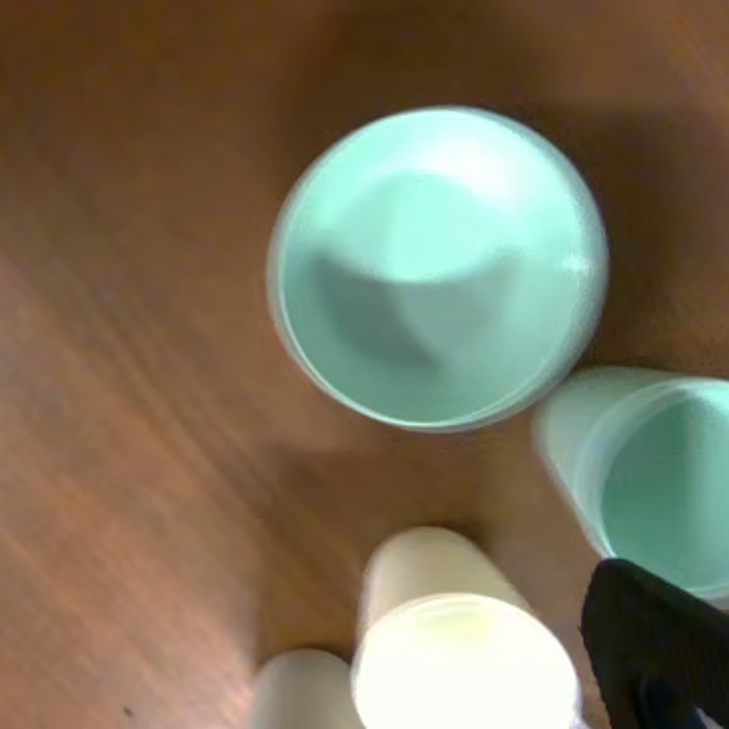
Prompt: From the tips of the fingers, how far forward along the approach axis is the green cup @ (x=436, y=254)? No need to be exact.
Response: Estimated 21 cm.

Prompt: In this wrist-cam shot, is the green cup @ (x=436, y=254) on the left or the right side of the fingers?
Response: Easy: right.

